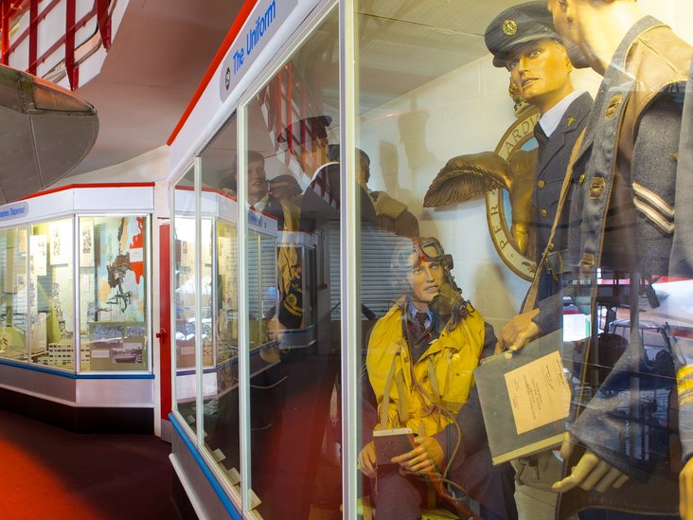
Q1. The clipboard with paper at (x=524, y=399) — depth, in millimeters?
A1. 2246 millimeters.

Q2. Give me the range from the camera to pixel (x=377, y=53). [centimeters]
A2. 269 centimeters.

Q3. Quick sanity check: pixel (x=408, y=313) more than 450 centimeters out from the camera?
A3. No.

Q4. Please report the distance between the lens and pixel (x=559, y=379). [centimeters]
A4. 216 centimeters.

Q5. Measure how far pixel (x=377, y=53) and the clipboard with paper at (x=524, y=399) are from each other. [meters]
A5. 1.25 meters.

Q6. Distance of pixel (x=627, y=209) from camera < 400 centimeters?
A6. Yes.

